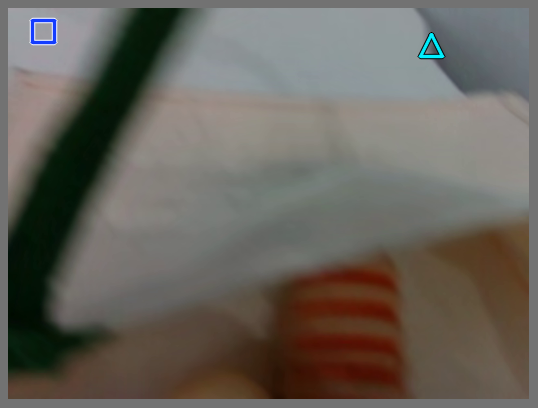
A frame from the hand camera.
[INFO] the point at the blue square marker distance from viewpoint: 36.7 centimetres.
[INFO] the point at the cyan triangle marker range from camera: 47.5 centimetres.
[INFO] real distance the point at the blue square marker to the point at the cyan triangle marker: 33.9 centimetres.
